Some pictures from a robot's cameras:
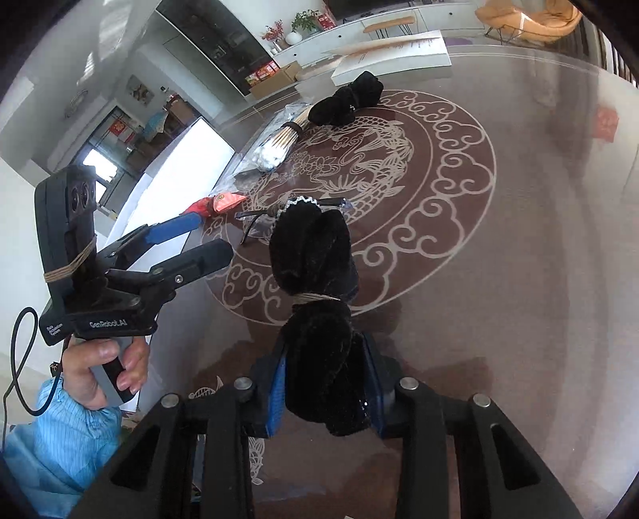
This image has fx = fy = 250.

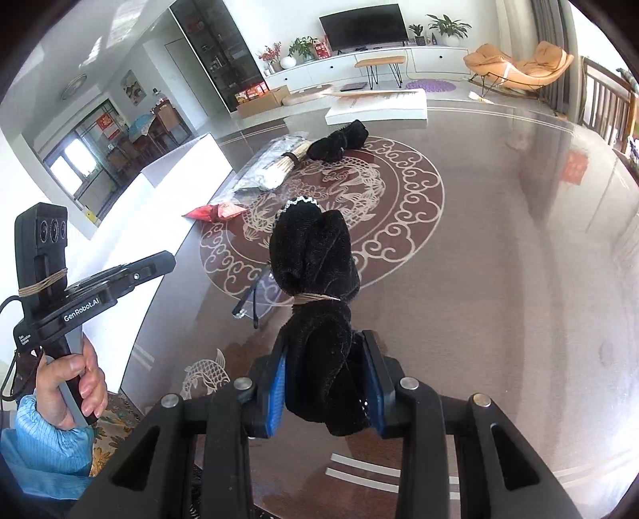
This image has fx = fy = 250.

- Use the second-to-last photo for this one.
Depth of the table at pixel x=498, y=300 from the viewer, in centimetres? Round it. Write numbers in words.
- eleven centimetres
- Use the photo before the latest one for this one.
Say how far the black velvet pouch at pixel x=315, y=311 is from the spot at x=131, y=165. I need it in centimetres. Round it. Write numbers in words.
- five hundred ninety-eight centimetres
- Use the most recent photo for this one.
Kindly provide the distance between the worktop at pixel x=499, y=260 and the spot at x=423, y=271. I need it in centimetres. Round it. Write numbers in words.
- eight centimetres
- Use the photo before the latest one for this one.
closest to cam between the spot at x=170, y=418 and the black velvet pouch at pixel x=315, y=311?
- the spot at x=170, y=418
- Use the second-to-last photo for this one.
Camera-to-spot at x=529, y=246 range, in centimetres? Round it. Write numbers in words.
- eleven centimetres
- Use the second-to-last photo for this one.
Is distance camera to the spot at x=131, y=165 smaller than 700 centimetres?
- yes
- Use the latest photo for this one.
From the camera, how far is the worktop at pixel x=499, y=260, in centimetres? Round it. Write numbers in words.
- nineteen centimetres
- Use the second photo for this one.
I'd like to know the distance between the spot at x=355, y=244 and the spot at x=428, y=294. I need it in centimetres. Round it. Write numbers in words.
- nine centimetres
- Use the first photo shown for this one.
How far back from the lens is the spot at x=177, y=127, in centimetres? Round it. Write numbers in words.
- three hundred twenty-two centimetres
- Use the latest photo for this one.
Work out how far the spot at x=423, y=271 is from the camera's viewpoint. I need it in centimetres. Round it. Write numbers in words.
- twenty-one centimetres
